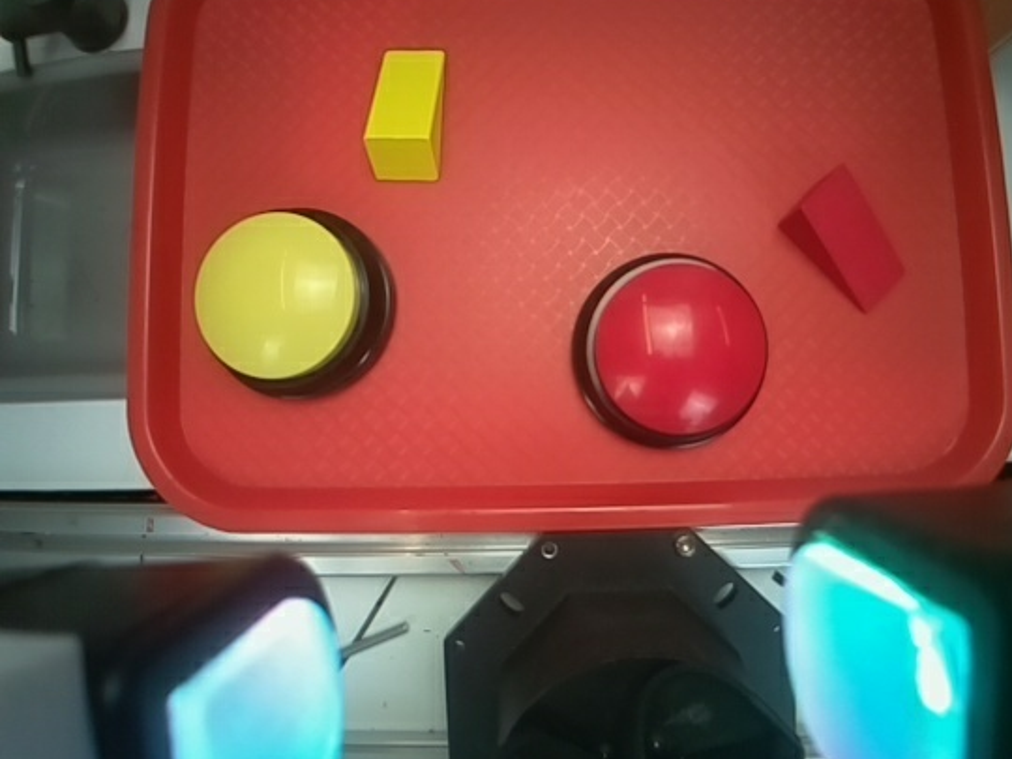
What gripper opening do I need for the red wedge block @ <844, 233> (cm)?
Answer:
3.8 centimeters, roughly.
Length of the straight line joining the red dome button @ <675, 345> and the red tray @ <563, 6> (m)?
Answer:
I'd say 0.183 meters.
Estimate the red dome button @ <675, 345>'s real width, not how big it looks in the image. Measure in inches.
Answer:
I'd estimate 3.3 inches.
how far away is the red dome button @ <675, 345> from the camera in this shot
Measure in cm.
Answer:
Estimated at 26.3 centimeters.
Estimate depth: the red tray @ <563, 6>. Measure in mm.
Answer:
It's 303 millimeters away.
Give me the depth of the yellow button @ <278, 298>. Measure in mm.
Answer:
I'd say 248 millimeters.
